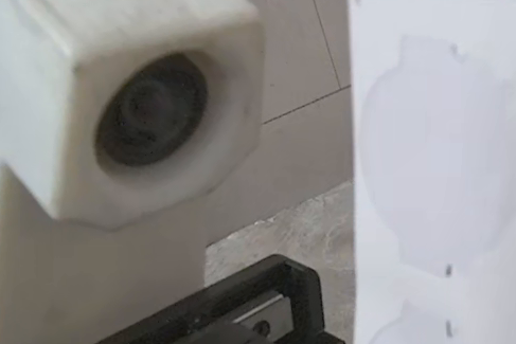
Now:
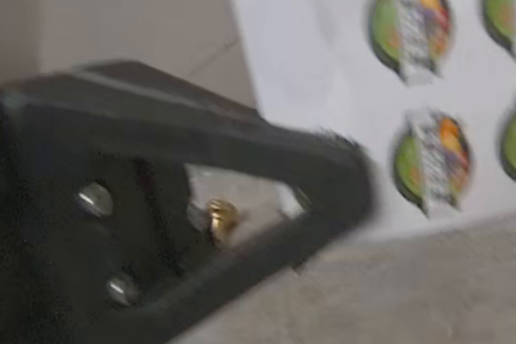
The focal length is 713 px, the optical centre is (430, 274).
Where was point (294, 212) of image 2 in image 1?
moved
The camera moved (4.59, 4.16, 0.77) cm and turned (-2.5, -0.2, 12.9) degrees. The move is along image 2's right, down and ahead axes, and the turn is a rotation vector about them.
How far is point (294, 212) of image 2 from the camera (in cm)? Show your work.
In image 1: it moved, so can't triangulate
Depth ~ 17.8 cm
